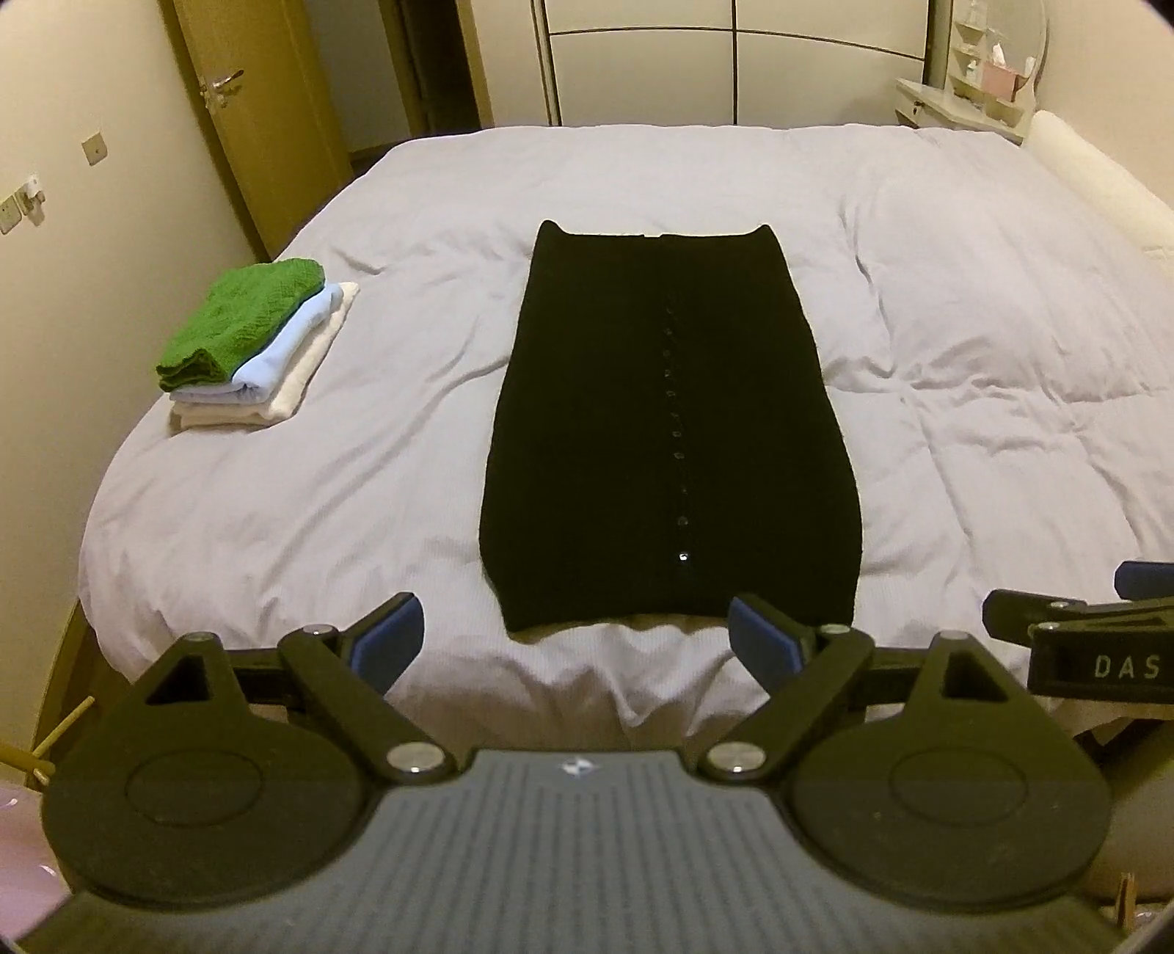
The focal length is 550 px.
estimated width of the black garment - 41 centimeters
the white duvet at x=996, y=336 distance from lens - 59 centimeters
